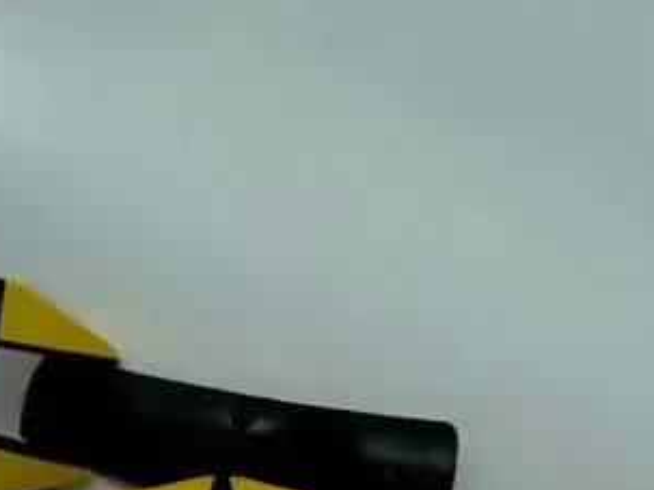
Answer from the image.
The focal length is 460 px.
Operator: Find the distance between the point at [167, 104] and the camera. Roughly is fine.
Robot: ~208 millimetres
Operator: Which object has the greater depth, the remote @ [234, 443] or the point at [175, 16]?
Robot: the point at [175, 16]
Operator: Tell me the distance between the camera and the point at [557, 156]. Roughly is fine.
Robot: ~179 millimetres
